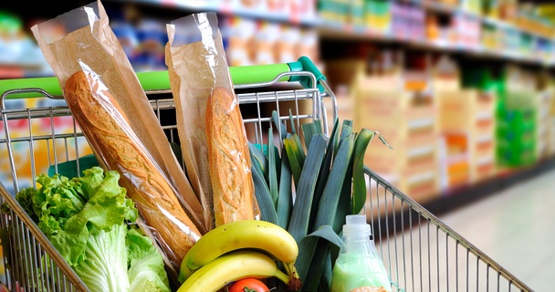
Operator: What's the z-distance of the green leek leaf at column 324, row 171 from the camera? [feet] Reply in plain English.
Robot: Approximately 5.8 feet.
Operator: Give me the depth of the clear plastic bread wrapper at column 209, row 120. [feet] Reply in plain English.
Robot: 5.7 feet, roughly.
Operator: distance camera the yellow banana at column 241, row 241
[feet] Reply in plain English.
Robot: Approximately 5.1 feet.
Operator: For this image, determine the depth of the baguette at column 131, row 164. [feet] Reply in plain English.
Robot: I'd say 5.4 feet.
Operator: How far into the scene is the surface at column 120, row 65, counting from the camera? [feet] Reply in plain English.
Robot: About 5.7 feet from the camera.
Operator: What depth does the camera see the surface at column 215, row 179 at? [feet] Reply in plain English.
Robot: Approximately 5.5 feet.
